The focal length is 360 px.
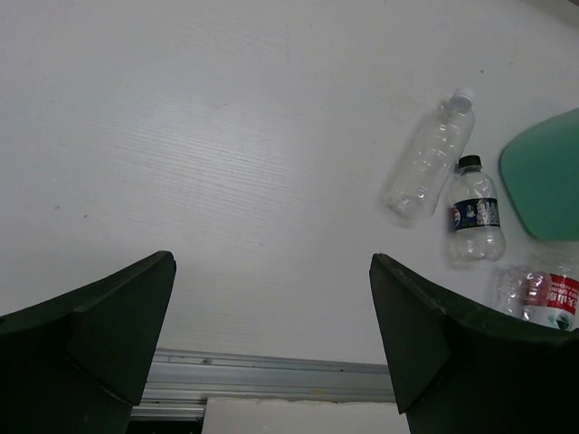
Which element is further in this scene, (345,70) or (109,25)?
(345,70)

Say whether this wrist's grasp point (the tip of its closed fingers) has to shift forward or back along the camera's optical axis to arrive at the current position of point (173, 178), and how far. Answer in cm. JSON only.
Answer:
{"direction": "forward", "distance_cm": 25.6}

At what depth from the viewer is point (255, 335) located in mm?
424

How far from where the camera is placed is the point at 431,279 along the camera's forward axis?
1.700ft

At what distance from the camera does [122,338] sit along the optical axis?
0.105 m

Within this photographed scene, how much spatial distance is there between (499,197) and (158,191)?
0.525 metres

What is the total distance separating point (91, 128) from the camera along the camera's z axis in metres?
0.380

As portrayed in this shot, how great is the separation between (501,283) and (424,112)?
0.298 meters

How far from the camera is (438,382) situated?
0.084 metres

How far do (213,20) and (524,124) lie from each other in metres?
0.536

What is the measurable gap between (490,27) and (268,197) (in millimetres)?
498

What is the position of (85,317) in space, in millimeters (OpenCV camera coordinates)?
(-48, 24, 86)

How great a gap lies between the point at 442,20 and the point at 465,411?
639 mm

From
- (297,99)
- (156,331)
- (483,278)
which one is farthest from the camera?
(483,278)

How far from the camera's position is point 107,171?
0.383m

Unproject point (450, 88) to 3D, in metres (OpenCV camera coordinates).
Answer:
(0.263, -0.208, 0.552)

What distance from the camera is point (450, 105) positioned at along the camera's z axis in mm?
506

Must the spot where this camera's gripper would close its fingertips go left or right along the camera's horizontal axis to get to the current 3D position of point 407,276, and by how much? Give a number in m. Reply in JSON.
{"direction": "right", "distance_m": 0.045}

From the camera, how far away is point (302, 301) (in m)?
0.447

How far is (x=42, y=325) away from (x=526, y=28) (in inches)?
32.07

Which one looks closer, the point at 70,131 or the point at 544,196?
the point at 70,131

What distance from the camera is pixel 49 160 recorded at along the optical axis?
365 millimetres

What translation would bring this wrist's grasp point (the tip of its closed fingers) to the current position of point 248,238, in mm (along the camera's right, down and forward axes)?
(-36, 5, 280)

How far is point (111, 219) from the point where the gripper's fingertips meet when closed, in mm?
294

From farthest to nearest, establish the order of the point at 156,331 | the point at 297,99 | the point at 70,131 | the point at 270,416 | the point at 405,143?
the point at 405,143 → the point at 297,99 → the point at 270,416 → the point at 70,131 → the point at 156,331

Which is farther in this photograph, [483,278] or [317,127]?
[483,278]

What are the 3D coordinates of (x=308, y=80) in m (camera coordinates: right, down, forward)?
(0.035, -0.185, 0.470)
